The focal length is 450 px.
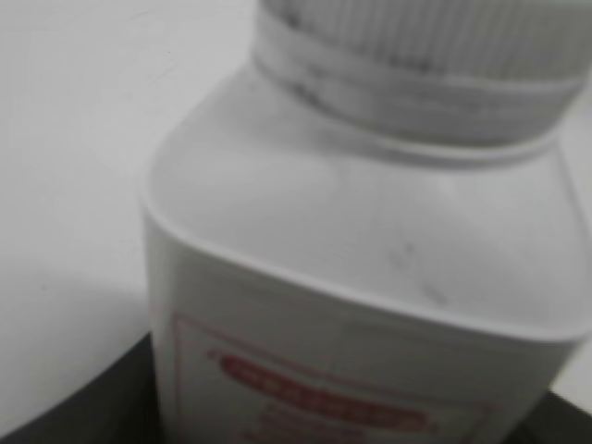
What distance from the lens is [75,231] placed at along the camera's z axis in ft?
0.577

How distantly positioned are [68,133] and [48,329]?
0.314 ft

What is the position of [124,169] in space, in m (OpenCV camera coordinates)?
(-0.078, -0.018, 0.203)

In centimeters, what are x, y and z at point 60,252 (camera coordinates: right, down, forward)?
(-8.8, 1.6, 16.8)

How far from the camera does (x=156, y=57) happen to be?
26.1 centimetres

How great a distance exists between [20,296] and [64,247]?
0.023 metres

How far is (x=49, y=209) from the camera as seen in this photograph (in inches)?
7.04

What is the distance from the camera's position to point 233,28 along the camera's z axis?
0.302 metres

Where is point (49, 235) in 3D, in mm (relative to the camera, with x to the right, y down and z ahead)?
(-93, 10, 172)

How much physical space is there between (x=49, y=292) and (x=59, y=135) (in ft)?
0.264

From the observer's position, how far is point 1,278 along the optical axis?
0.156 m

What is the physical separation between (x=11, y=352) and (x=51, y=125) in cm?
10.8

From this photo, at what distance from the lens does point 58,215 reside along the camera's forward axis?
0.179 metres

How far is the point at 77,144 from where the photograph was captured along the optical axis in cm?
20.4

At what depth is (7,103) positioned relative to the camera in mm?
209

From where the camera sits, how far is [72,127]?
0.690ft

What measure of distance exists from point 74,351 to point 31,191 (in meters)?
0.072
